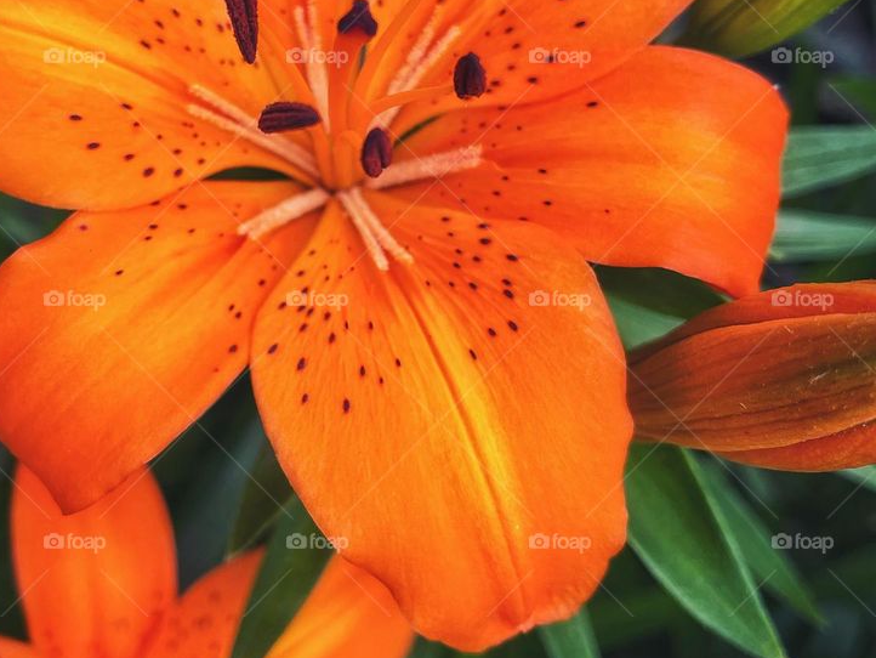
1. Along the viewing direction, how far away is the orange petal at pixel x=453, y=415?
Around 12.0 in.
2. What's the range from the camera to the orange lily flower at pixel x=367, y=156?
Roughly 12.3 in.
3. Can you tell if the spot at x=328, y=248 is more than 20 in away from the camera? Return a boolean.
false
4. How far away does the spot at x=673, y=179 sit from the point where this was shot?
It's 12.5 in away.
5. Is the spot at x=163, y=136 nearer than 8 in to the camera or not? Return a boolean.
false
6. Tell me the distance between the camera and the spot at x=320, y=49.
Around 13.3 in.
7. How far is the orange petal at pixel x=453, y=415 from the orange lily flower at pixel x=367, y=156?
Looks like 1.6 in.
